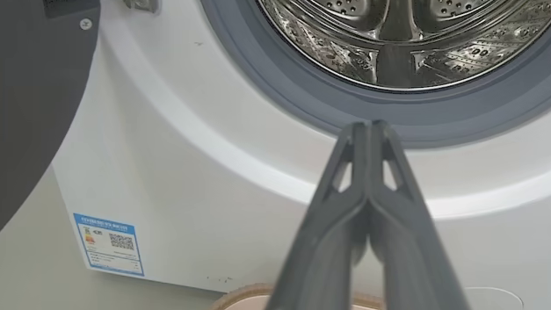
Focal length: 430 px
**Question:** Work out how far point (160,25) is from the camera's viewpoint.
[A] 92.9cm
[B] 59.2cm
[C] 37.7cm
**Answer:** [C]

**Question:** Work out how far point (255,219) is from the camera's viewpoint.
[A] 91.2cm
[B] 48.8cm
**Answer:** [B]

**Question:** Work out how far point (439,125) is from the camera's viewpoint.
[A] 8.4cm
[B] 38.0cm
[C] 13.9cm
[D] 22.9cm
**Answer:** [B]

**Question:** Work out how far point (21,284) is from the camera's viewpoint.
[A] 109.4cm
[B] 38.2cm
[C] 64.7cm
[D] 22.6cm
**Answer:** [C]

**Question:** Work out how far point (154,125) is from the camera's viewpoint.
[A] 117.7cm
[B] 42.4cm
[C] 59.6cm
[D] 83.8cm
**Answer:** [B]

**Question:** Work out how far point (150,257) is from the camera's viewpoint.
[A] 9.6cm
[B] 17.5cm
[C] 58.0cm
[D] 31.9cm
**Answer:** [C]

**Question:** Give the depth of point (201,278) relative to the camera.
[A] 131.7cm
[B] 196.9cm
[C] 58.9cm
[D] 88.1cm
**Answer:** [C]

